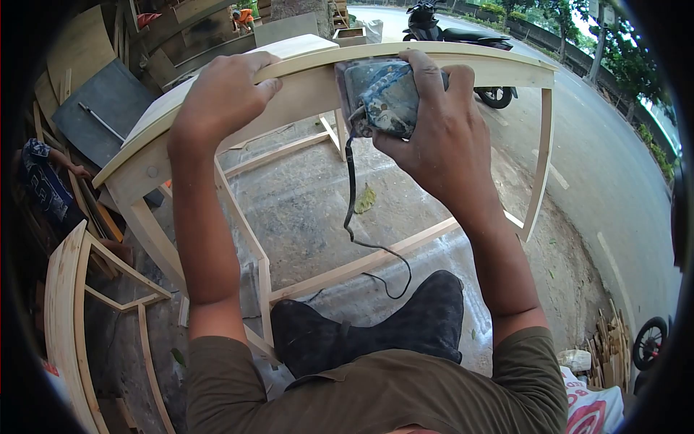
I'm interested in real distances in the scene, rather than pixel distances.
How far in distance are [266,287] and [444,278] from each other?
0.68 m

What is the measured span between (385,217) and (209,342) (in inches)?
39.22

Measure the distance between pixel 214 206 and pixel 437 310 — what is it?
0.63 meters

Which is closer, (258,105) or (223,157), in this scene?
(258,105)

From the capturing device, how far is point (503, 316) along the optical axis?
269 millimetres

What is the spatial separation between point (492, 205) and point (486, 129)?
76mm

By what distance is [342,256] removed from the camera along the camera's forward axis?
1.03 m

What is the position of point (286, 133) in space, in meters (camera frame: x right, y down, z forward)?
(-0.486, -0.634, 1.590)

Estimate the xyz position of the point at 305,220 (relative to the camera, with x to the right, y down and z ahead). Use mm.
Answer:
(-229, 24, 1146)

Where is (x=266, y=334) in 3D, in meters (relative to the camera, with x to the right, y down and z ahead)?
(-0.285, 0.403, 0.640)

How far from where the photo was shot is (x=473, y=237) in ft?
0.70

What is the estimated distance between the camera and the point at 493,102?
63.42 inches

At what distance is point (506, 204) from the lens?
1102 mm

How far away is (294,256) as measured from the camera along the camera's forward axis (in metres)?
1.04

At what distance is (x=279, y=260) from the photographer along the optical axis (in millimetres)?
1030

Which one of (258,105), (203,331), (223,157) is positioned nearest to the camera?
(258,105)

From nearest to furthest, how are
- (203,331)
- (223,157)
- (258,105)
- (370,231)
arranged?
(258,105), (203,331), (370,231), (223,157)

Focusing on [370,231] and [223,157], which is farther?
[223,157]

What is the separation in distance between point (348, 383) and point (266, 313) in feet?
1.95

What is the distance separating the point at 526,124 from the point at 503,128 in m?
0.50

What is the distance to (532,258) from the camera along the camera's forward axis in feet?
2.97

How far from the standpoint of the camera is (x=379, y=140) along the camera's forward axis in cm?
21.0
